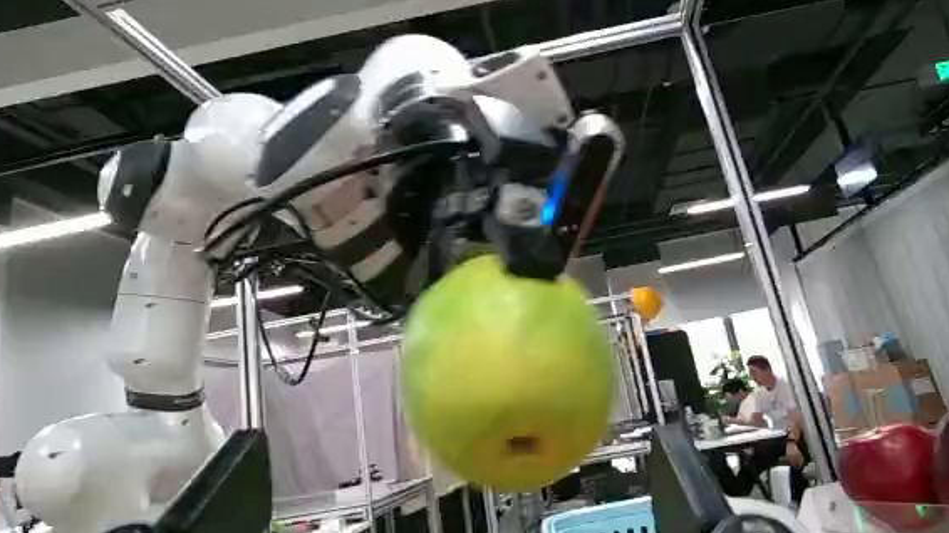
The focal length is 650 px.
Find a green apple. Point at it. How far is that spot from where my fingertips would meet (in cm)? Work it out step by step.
Where the fingertips would meet: pixel (466, 427), depth ≈ 15.6 cm
Green apple: pixel (508, 364), depth ≈ 22.5 cm
Forward = object depth − fingertip depth = 22.5 − 15.6 = 6.9 cm
Right of the fingertips ≈ 1.1 cm
Down from the fingertips ≈ 0.2 cm
Total distance = √(forward² + right² + down²) = √(6.9² + 1.1² + 0.2²) = 7.0 cm
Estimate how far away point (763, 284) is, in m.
1.335
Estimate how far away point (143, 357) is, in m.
0.645
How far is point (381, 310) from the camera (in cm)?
39.1
